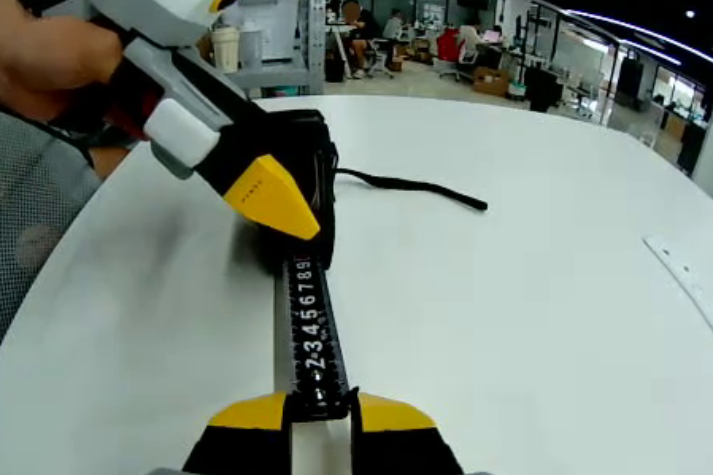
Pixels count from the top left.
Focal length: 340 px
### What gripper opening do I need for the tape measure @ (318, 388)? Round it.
2 centimeters or so.

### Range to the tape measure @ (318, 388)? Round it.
That's 12 centimeters.

